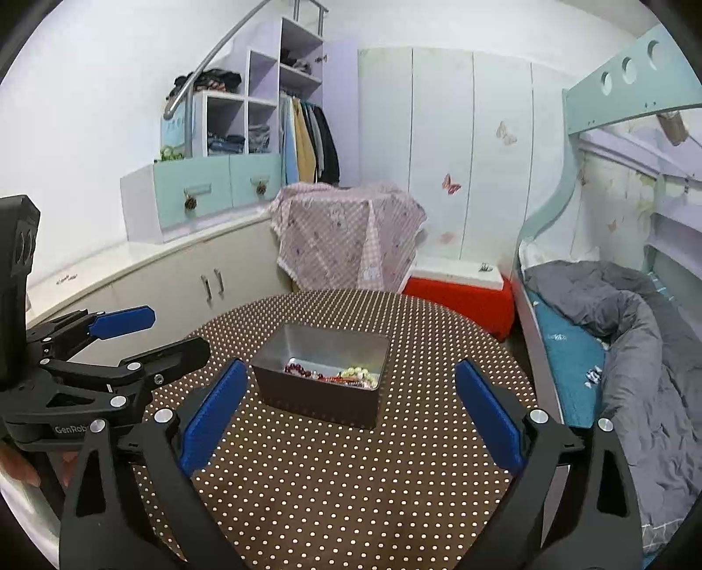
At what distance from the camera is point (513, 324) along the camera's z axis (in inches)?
55.65

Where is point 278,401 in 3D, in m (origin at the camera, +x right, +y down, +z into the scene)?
(-0.084, 0.135, 0.289)

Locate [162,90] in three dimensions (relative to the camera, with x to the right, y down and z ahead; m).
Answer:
(-0.907, -0.949, 0.809)

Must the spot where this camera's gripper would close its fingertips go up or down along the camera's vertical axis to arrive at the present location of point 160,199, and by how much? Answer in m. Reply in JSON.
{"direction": "up", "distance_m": 0.336}

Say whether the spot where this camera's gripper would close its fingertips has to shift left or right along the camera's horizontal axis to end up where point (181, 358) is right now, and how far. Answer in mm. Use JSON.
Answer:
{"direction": "left", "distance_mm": 85}

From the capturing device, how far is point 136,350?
62.3 centimetres

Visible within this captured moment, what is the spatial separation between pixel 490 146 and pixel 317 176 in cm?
107.6

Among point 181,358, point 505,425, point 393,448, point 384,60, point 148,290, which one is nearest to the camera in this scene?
point 505,425

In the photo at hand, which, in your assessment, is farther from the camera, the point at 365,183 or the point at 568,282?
the point at 365,183

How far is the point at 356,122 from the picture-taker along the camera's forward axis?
151.8 centimetres

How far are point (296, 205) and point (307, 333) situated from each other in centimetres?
96.0

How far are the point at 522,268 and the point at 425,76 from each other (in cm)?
132.9

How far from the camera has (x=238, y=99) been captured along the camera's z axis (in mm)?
924

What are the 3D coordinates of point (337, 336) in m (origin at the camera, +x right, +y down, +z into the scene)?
(-0.016, 0.065, 0.341)

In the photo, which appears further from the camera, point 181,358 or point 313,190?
point 313,190

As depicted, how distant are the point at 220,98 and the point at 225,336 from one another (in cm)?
102.1

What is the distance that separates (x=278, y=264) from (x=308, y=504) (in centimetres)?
117.1

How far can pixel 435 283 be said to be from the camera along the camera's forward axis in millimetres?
1477

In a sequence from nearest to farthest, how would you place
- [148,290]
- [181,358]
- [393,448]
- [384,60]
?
[181,358], [393,448], [148,290], [384,60]

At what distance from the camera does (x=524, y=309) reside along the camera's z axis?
117.1 cm

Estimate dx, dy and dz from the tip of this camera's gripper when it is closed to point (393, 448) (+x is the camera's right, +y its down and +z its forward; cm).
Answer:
(4.5, 13.5, 11.7)

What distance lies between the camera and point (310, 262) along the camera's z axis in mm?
1266

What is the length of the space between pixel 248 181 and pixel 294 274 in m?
0.508

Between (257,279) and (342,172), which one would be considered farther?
(342,172)

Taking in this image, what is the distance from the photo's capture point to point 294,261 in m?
1.297

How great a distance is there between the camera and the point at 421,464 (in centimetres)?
22.7

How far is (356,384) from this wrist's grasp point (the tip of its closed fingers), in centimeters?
21.3
